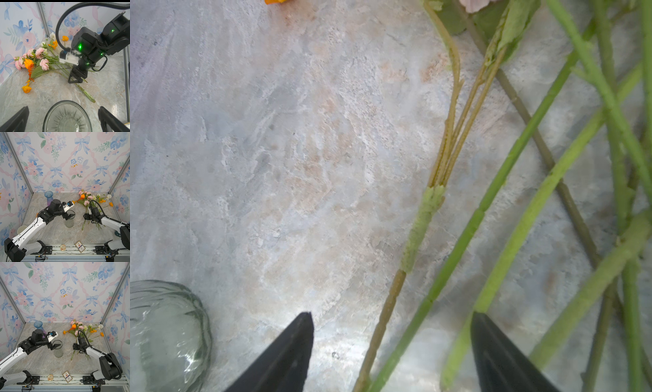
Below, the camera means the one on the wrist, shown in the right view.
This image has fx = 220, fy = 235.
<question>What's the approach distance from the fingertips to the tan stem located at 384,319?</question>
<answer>3.3 cm</answer>
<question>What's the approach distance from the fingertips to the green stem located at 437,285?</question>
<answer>3.7 cm</answer>
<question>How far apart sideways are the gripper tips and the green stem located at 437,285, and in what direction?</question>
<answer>Right by 2.5 cm</answer>
